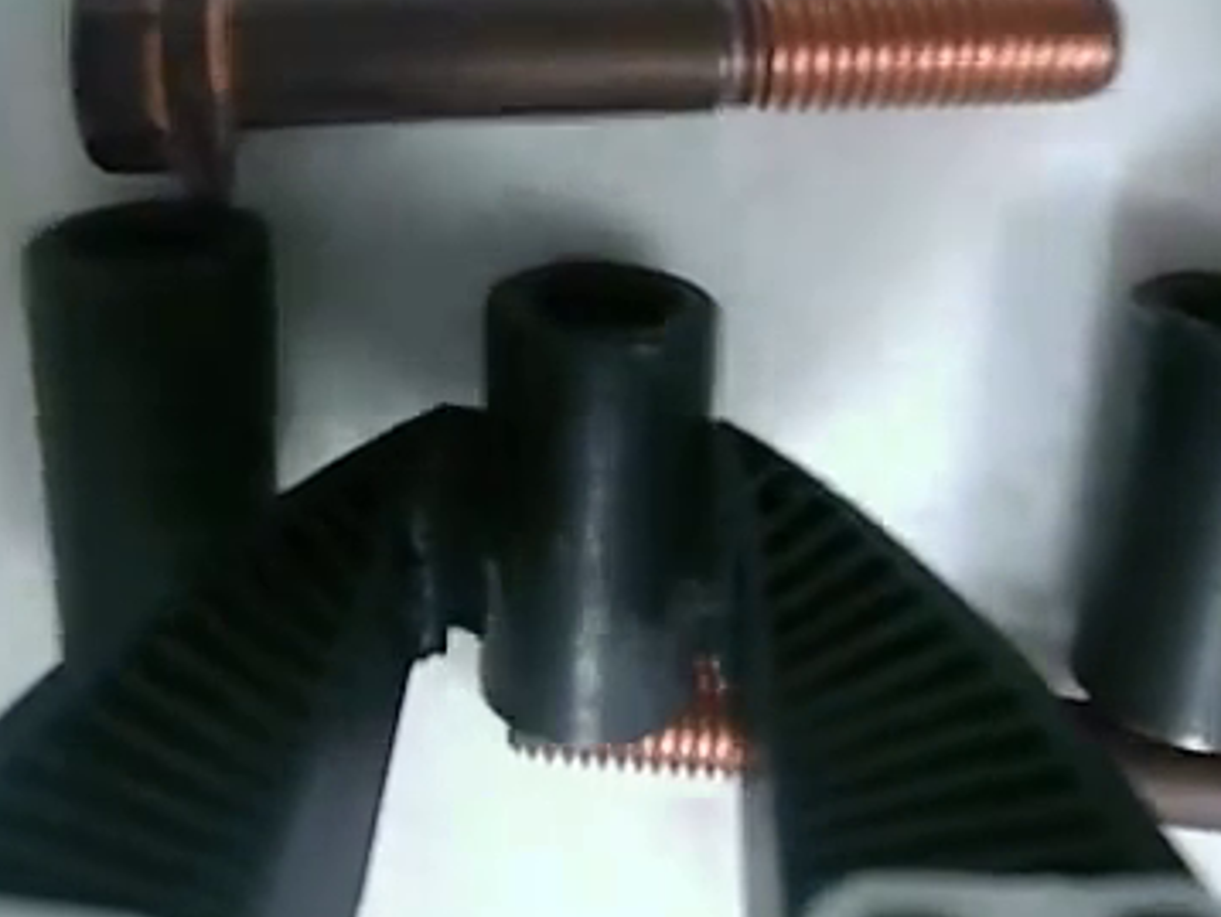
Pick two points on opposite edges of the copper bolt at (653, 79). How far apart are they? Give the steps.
True size: about 8.4 cm
Opposite edges: (68, 48), (1056, 102)
Size in pixels = sqrt((1056 - 68)^2 + (102 - 48)^2) = 989 px
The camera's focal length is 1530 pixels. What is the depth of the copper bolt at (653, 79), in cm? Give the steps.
Distance = focal length * true size / size in pixels = 1530 * 8.4 / 989 = 13.0 cm
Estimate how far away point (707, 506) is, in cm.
12.8
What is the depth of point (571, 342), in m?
0.121
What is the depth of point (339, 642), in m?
0.106
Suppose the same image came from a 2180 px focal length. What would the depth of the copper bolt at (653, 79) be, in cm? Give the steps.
Distance = focal length * true size / size in pixels = 2180 * 8.4 / 989 = 18.5 cm
